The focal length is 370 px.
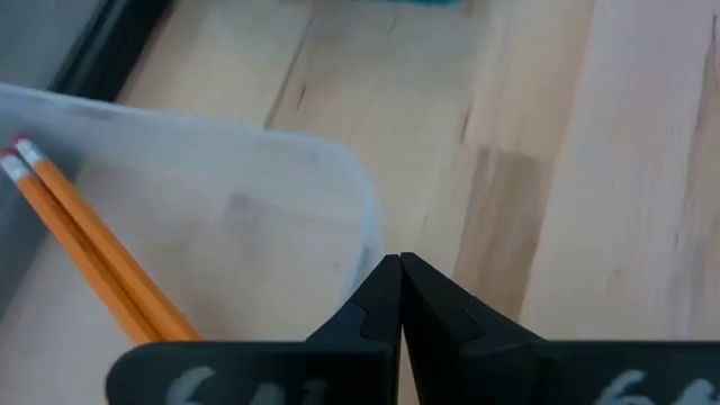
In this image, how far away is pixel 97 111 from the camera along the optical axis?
16.7 cm

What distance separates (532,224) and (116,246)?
160 millimetres

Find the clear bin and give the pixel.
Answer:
(225, 214)

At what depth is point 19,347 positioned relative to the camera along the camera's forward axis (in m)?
0.16

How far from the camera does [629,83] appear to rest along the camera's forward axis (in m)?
0.15

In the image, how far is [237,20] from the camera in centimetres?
19.9

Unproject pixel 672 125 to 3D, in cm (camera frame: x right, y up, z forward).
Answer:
(11.9, 3.1, 13.9)

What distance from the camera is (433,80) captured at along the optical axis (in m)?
0.17

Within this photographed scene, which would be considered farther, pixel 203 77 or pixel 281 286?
pixel 203 77

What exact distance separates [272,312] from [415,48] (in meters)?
0.13

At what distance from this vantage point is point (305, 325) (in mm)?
143

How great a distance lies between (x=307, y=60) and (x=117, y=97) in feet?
0.36

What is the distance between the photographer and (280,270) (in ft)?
0.49

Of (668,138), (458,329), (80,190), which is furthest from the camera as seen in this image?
(80,190)

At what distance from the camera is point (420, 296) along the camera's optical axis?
7.8 centimetres

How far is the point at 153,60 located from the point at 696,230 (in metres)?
0.26

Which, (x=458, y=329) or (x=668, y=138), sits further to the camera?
(x=668, y=138)

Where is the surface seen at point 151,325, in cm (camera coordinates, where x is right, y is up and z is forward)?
(-7.6, -4.3, 13.0)
